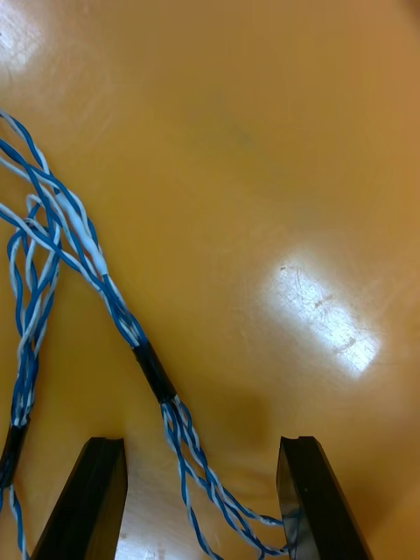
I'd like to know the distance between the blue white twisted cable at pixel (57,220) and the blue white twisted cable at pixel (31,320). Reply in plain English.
The real-world distance between the blue white twisted cable at pixel (57,220) and the blue white twisted cable at pixel (31,320) is approximately 2.6 cm.
